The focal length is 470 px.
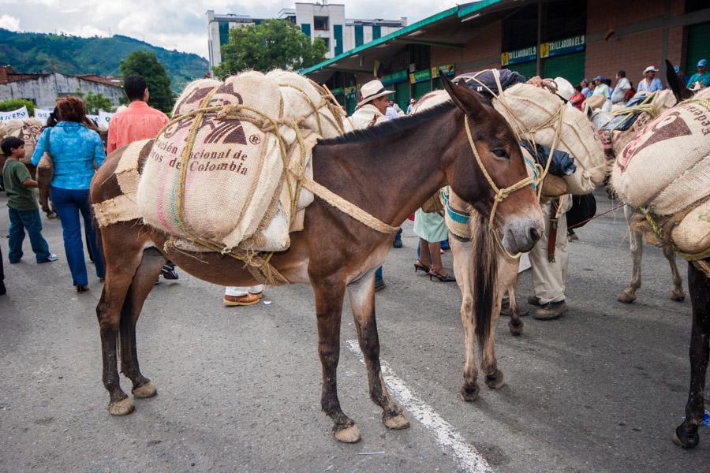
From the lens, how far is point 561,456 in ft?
8.36

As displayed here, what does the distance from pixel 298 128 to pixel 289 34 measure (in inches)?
1703

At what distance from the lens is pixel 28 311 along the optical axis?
528 cm

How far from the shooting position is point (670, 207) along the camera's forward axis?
2400 mm

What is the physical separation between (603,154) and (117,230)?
3453mm

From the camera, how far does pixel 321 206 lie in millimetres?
2615

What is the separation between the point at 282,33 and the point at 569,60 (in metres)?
32.4

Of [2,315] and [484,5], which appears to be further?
[484,5]

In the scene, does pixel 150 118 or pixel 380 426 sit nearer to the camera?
pixel 380 426

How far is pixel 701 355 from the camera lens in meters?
2.61

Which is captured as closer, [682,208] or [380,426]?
[682,208]

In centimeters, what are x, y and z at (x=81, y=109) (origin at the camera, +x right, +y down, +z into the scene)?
(-308, -142, 530)

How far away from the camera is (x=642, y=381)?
329cm

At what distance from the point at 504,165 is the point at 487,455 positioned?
1583 millimetres

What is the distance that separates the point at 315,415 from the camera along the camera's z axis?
3.03m

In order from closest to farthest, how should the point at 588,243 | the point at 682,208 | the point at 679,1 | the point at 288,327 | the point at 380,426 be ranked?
the point at 682,208 → the point at 380,426 → the point at 288,327 → the point at 588,243 → the point at 679,1

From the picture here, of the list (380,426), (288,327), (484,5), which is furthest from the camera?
(484,5)

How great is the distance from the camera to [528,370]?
354 cm

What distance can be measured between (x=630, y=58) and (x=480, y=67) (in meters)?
6.67

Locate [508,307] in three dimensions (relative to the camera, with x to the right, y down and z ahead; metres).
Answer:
(1.55, 0.72, 4.77)

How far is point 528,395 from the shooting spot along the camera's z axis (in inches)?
126

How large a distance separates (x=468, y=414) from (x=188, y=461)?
5.57 ft

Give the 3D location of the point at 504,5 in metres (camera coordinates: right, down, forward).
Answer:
(4.56, -7.07, 14.39)
